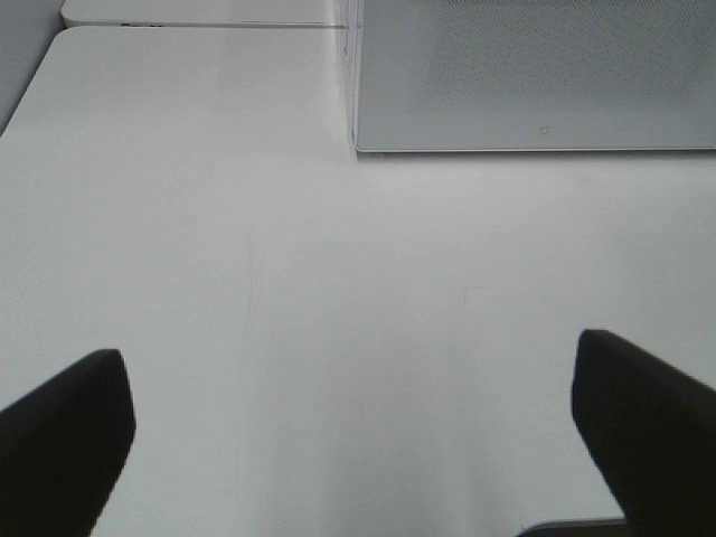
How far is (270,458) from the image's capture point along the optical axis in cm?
34.8

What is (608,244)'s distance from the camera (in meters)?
0.46

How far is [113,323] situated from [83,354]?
0.03 meters

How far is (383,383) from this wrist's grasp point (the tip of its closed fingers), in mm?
269

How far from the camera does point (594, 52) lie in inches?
17.35

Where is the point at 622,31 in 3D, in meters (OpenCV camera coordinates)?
(0.205, -0.163, 0.428)

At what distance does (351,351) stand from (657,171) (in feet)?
1.11

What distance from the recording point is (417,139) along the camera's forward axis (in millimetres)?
500

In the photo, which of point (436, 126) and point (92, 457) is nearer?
point (92, 457)

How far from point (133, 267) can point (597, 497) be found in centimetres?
36.6

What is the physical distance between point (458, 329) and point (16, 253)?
0.36m

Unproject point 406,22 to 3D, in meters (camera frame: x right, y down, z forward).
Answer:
(0.038, -0.163, 0.409)

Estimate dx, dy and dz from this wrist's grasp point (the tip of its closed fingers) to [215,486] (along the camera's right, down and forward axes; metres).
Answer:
(-0.085, 0.115, 0.217)

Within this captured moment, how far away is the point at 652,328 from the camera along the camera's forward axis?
0.41 metres

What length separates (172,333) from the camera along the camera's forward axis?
405mm

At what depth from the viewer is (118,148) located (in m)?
0.54

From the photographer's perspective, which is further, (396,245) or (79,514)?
(396,245)

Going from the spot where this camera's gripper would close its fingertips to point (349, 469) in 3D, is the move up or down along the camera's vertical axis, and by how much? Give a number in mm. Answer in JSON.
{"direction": "down", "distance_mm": 108}

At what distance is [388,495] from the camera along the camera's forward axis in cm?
33.5

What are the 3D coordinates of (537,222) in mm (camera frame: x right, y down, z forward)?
(157, -19, 477)

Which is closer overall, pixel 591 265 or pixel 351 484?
pixel 351 484

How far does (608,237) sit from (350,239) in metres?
0.21

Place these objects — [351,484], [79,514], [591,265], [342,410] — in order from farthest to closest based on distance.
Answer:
[591,265] > [342,410] > [351,484] > [79,514]

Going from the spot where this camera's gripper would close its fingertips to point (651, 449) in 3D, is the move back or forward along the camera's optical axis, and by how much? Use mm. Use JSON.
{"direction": "back", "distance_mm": 25}

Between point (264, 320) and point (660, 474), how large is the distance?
34.2cm

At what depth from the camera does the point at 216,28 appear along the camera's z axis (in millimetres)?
679

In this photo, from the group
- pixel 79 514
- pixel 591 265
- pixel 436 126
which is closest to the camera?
pixel 79 514
